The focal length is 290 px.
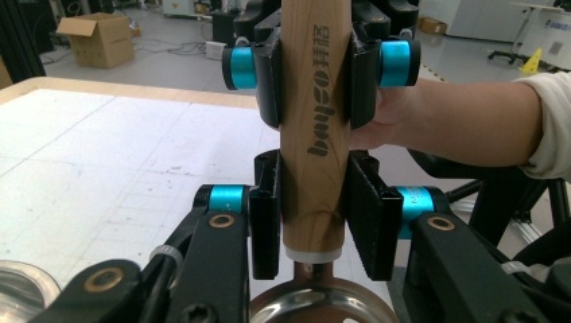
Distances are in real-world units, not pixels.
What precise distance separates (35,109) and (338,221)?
51.6cm

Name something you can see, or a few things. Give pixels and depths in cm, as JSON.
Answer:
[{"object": "handle", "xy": [314, 135], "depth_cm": 8.2}]

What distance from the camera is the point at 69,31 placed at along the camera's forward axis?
7.497ft

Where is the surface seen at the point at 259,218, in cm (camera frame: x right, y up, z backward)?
(-0.7, -1.4, -7.2)

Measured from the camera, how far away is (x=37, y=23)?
2.81 m

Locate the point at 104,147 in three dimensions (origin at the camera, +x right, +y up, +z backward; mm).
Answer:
(-224, 18, -359)

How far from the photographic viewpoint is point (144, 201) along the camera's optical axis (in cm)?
28.7

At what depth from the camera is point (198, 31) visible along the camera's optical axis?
163.09 inches

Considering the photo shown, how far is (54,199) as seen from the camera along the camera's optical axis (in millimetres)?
276

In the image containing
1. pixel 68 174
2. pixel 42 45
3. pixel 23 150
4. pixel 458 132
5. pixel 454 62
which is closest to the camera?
pixel 458 132

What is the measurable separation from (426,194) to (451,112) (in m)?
0.23

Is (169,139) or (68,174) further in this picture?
(169,139)

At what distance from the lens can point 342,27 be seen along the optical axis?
0.08 metres

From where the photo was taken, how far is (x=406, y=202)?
0.247ft

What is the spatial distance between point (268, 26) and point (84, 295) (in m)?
0.13

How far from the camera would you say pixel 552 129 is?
0.29 m

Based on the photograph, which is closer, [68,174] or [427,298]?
[427,298]

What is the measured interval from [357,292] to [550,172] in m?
0.34
